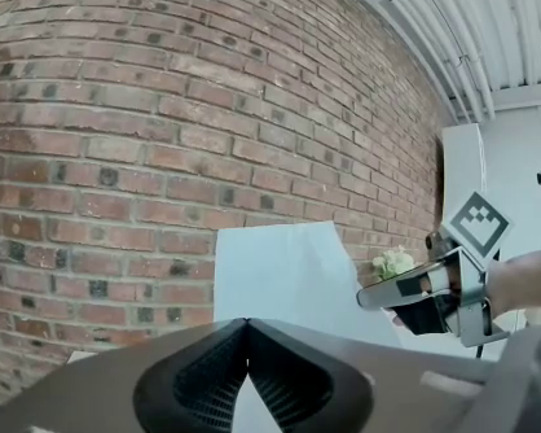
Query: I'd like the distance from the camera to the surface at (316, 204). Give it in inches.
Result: 23.2
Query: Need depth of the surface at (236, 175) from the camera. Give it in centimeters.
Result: 45.5
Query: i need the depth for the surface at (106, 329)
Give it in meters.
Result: 0.310
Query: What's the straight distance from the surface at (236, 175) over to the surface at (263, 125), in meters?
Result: 0.158
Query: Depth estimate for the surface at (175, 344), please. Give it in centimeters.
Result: 6.9
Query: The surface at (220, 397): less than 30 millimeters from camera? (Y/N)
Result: N
